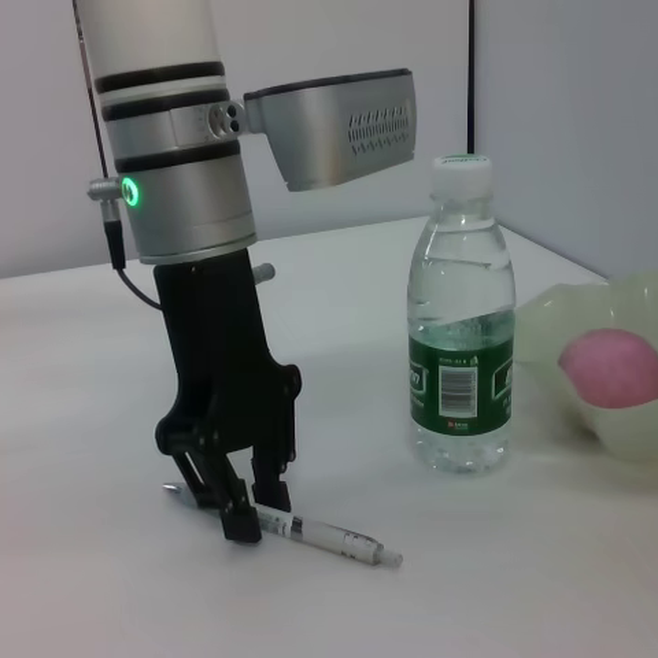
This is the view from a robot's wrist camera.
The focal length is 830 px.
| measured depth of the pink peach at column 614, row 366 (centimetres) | 49.4 |
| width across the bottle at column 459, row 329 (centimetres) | 5.8 |
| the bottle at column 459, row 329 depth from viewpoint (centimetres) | 44.6 |
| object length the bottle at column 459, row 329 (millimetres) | 182 |
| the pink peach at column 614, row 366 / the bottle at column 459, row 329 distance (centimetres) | 11.0 |
